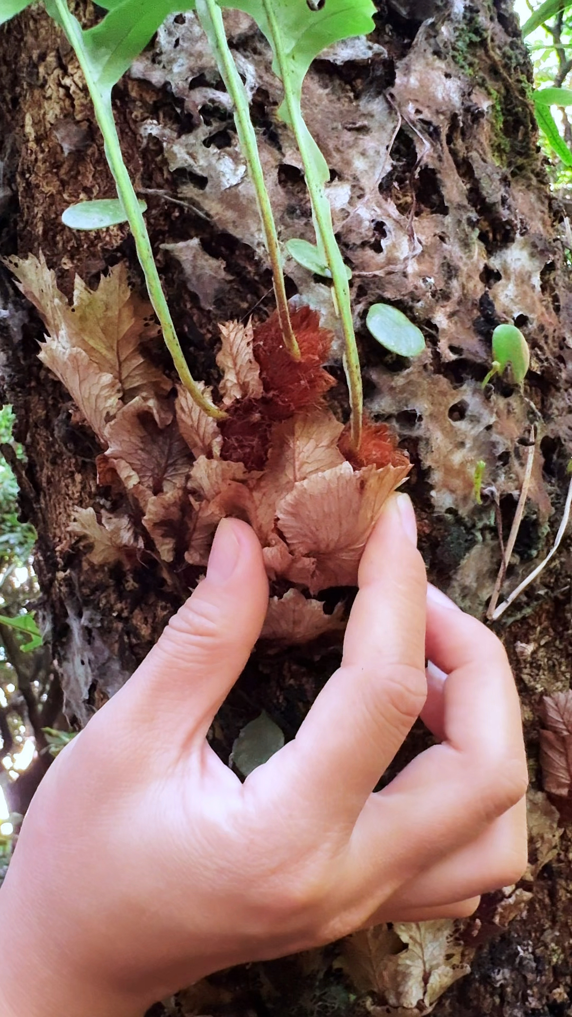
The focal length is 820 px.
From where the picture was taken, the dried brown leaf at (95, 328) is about 23.7 centimeters away.
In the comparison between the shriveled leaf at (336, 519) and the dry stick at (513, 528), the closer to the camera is the shriveled leaf.
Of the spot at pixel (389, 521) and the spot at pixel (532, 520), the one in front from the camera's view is the spot at pixel (389, 521).
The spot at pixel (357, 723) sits 19.0 centimeters from the camera.
